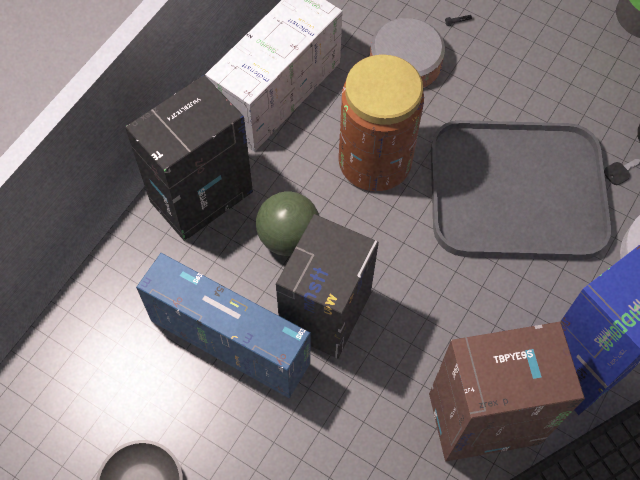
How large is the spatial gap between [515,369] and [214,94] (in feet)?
1.245

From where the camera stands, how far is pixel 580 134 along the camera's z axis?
1027mm

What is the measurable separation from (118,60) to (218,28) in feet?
0.605

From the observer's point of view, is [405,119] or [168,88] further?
[168,88]

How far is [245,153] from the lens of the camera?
3.011 ft

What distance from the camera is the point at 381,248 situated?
3.173 ft

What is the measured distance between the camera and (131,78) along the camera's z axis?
90.5cm

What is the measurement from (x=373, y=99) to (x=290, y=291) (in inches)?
8.15

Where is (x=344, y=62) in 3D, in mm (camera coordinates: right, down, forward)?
(29, -209, 1073)

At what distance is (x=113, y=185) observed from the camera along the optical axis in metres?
0.985

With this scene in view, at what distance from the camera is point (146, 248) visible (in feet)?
3.165

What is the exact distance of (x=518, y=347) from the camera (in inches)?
29.64

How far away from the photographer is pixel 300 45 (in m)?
0.967

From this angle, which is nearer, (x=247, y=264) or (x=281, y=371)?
(x=281, y=371)

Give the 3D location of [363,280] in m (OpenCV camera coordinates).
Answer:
(0.040, 0.038, 0.843)

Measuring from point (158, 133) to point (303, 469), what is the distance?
0.345 meters

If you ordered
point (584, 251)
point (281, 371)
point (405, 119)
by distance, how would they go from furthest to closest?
point (584, 251)
point (405, 119)
point (281, 371)

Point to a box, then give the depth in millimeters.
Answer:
(279, 64), 955 millimeters
